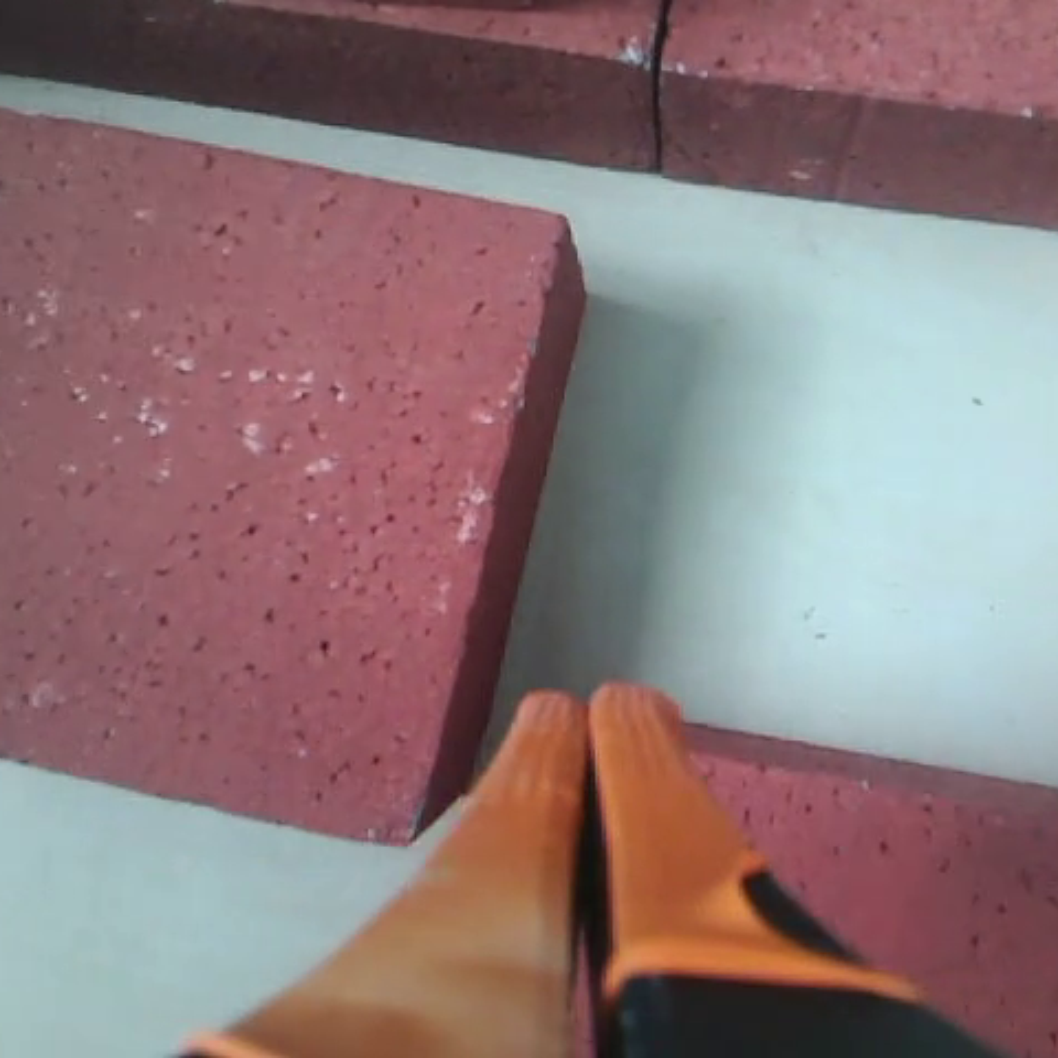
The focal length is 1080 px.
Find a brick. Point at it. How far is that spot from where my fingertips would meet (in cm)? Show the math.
Where the fingertips would meet: pixel (593, 771), depth ≈ 12.0 cm
Brick: pixel (228, 402), depth ≈ 19.9 cm
Ahead = object depth − fingertip depth = 19.9 − 12.0 = 7.9 cm
Right of the fingertips ≈ -6.7 cm
Down from the fingertips ≈ -4.7 cm
Distance = √(ahead² + right² + down²) = √(7.9² + (-6.7)² + (-4.7)²) = 11.4 cm
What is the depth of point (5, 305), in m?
0.204
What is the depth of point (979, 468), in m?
0.236
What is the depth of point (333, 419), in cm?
19.7
